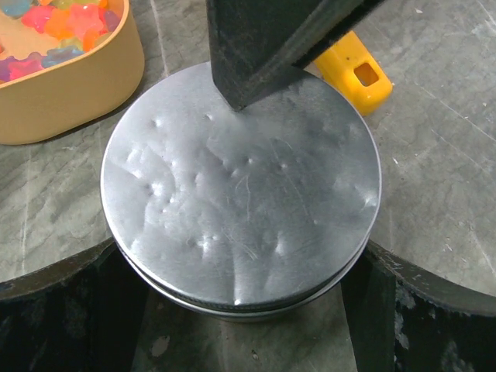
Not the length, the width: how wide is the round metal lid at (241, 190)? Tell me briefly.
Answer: Probably around 78mm.
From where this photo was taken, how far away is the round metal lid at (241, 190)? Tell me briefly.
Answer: Maybe 93mm.
